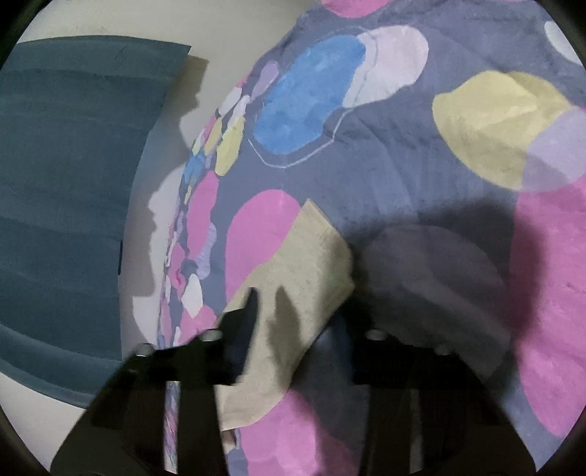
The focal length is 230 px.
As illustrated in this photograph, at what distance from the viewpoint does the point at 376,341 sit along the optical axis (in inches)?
2.84

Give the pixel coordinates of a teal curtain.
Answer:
[69,190]

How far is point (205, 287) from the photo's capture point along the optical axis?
285mm

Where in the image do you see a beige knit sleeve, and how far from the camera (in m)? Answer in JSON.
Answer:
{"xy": [304, 278], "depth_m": 0.126}

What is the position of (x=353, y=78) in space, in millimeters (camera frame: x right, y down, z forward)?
(39, -101, 114)

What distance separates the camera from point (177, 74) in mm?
650

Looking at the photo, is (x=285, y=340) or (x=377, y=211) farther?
(x=285, y=340)

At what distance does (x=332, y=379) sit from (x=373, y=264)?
0.061 m

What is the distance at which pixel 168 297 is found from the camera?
532mm

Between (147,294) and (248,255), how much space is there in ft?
2.493

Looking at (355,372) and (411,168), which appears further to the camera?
(411,168)

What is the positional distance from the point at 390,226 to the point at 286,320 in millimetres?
83

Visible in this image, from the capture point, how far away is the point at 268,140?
19.6 cm

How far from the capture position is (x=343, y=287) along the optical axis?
0.337 feet

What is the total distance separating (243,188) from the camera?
22.6 cm

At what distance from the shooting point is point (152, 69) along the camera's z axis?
510mm

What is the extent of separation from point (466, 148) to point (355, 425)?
0.424 feet

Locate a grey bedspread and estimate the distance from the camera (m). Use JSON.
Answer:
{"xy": [421, 157], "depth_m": 0.077}

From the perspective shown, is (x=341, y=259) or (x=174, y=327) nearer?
(x=341, y=259)

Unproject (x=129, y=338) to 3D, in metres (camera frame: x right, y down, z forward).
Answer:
(-0.660, 0.411, 0.666)
